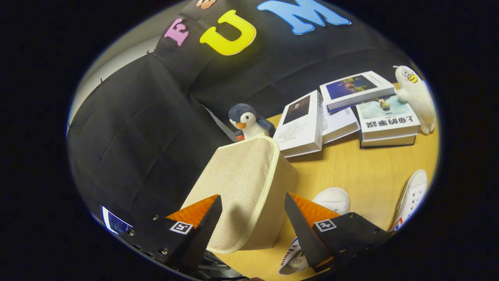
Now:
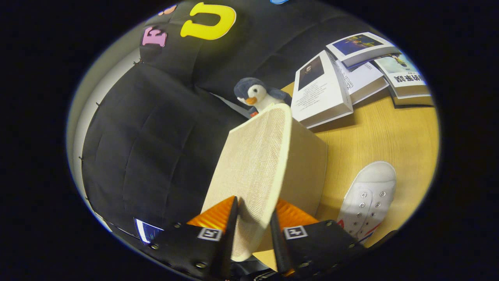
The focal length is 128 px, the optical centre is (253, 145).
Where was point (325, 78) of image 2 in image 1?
[307, 118]
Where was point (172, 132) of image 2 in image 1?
[156, 133]
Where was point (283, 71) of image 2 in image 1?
[274, 102]
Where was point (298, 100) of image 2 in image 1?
[280, 133]
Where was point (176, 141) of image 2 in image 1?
[158, 142]
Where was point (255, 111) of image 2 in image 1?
[241, 135]
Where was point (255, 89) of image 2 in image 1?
[247, 116]
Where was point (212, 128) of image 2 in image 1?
[194, 139]
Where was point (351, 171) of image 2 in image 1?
[312, 195]
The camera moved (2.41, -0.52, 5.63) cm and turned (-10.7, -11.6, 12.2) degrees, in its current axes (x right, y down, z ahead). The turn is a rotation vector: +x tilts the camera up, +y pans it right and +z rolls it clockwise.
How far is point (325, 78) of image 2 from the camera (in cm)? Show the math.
Same point in image 1: (307, 118)
Lens distortion: too large to triangulate
Estimated depth ~ 21.9 cm
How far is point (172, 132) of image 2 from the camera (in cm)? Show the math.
Same point in image 1: (156, 133)
Lens distortion: too large to triangulate
Estimated depth ~ 81.7 cm
